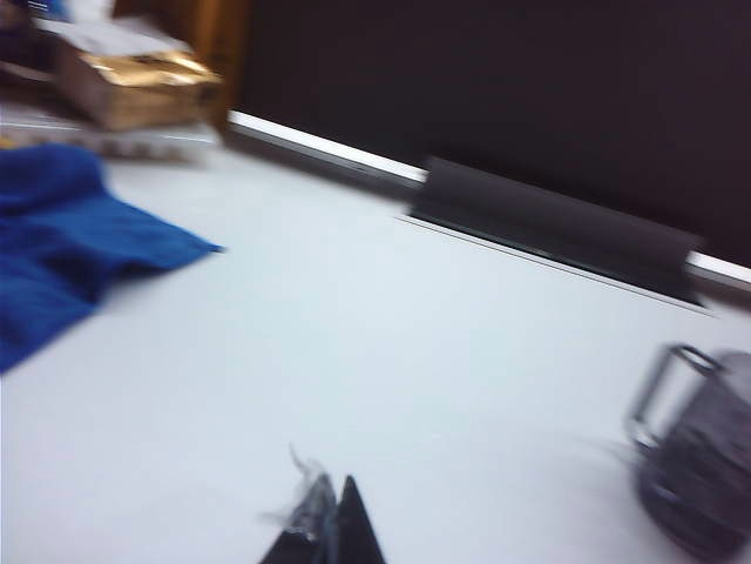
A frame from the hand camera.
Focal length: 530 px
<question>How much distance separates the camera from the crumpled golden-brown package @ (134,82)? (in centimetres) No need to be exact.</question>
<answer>approx. 54 centimetres</answer>
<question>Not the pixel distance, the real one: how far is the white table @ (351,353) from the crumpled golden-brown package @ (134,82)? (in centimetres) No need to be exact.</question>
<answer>approx. 38 centimetres</answer>
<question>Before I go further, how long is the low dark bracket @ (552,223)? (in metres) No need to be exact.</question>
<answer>approx. 0.36 metres</answer>
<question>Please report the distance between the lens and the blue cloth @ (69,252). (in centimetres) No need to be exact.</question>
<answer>approx. 37 centimetres</answer>
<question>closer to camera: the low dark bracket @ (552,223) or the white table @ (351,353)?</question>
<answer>the white table</answer>
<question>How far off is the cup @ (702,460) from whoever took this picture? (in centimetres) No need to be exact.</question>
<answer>approx. 29 centimetres</answer>
